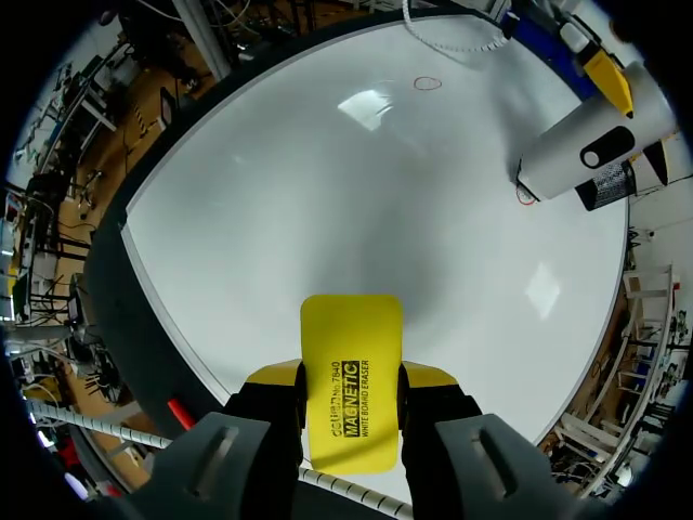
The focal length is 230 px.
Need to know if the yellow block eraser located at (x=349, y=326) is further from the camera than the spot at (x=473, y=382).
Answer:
Nope.
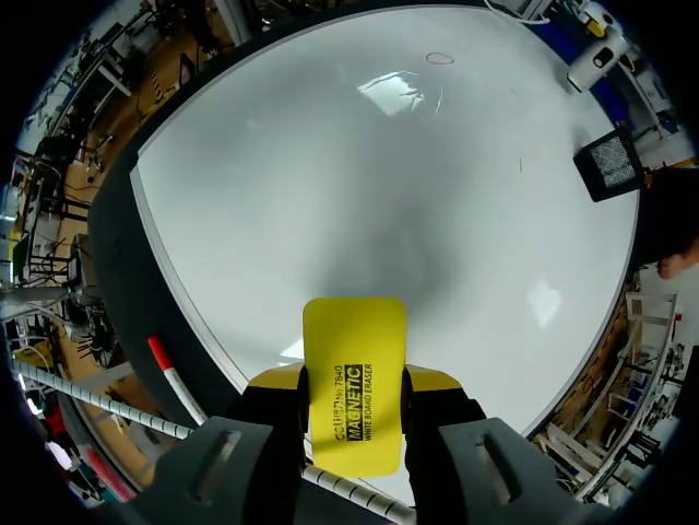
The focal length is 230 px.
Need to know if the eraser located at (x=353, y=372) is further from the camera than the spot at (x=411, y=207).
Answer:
Nope.
